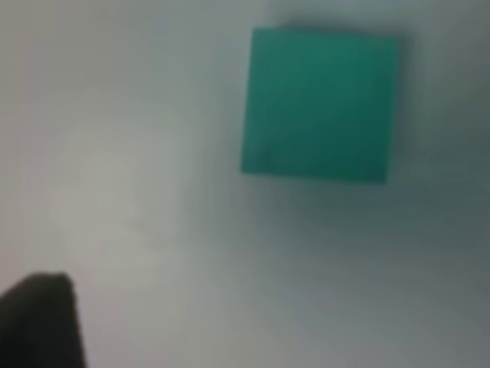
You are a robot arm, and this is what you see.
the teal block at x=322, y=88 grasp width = 4.1 cm
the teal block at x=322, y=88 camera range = 22.1 cm
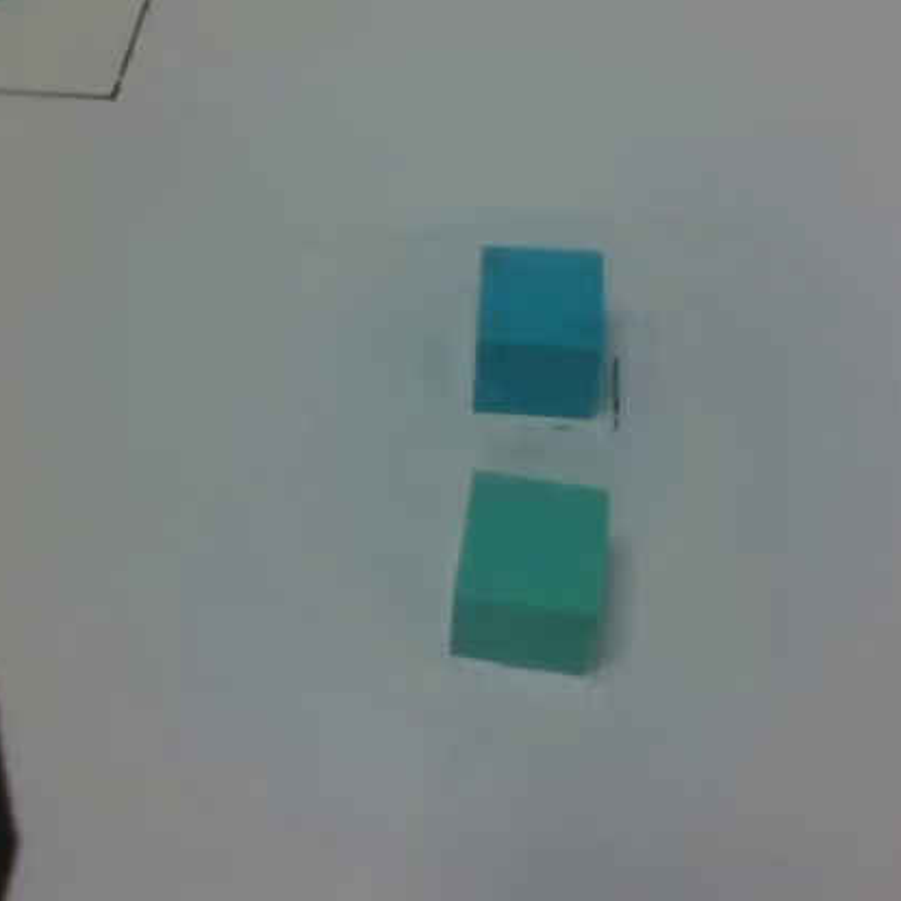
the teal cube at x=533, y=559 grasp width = 4.1 cm
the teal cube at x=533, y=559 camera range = 36.8 cm
